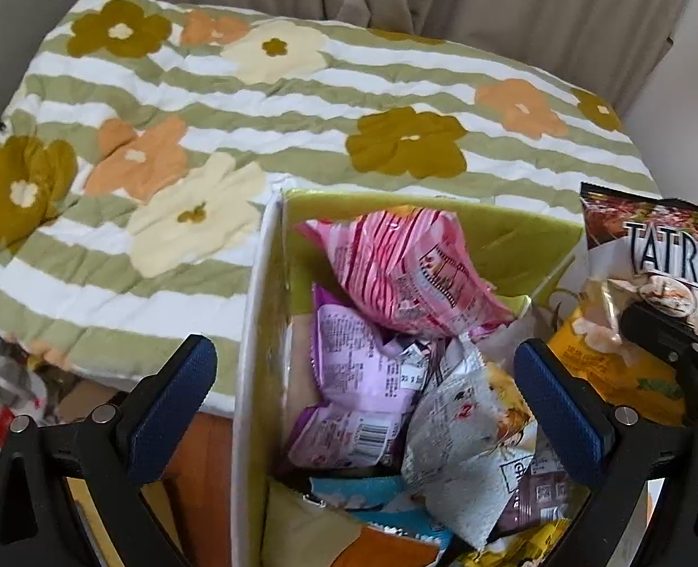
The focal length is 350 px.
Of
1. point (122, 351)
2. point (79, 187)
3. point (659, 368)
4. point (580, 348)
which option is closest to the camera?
point (659, 368)

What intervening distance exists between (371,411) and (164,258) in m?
0.457

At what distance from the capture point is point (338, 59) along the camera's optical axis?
2.668ft

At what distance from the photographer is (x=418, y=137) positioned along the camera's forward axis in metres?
0.724

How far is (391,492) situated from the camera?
0.630 feet

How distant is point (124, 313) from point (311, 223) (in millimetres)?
412

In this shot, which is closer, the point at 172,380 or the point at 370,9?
the point at 172,380

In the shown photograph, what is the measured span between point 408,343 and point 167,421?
6.54 inches

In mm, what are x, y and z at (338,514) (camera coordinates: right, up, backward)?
(-8, -123, -158)

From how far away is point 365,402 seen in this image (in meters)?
0.200

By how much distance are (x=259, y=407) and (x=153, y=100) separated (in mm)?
785

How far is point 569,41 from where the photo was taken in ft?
2.914

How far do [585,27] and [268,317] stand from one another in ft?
4.702

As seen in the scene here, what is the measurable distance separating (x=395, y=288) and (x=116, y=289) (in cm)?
48.4

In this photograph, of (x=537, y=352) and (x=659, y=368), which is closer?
(x=537, y=352)

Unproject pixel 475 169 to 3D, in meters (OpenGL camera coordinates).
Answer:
(0.277, 0.248, -0.712)

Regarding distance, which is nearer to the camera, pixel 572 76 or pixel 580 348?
pixel 580 348

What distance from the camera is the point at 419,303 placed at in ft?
0.632

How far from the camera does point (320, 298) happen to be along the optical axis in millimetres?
246

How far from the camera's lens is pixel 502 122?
790mm

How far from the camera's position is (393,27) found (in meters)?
0.923

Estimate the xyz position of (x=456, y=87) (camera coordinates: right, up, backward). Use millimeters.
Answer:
(290, 530, -825)

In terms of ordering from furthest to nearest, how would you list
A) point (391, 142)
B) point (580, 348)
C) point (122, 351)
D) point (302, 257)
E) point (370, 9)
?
point (370, 9) → point (391, 142) → point (122, 351) → point (302, 257) → point (580, 348)
